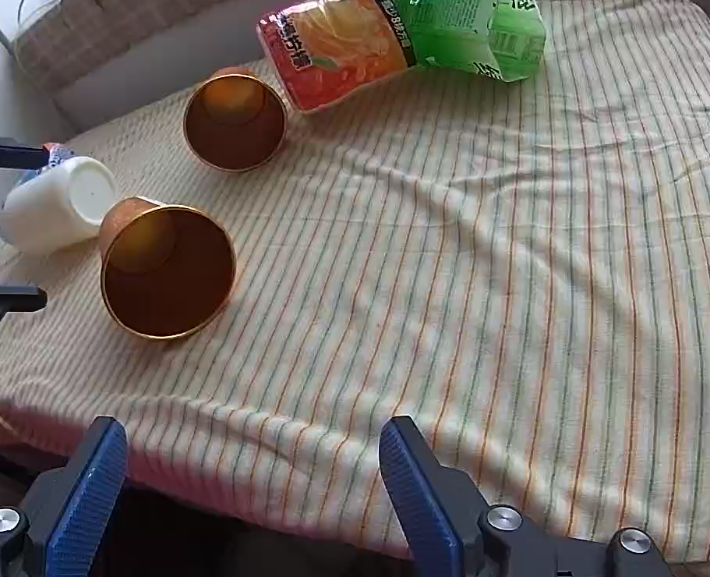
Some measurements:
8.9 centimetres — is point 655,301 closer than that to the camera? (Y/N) N.
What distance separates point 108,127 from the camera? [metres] 0.553 metres.
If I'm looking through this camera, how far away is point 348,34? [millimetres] 285 millimetres.
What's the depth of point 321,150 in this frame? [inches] 12.0 inches.
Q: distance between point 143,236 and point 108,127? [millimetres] 415 millimetres.
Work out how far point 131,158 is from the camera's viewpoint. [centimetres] 44.1 centimetres.
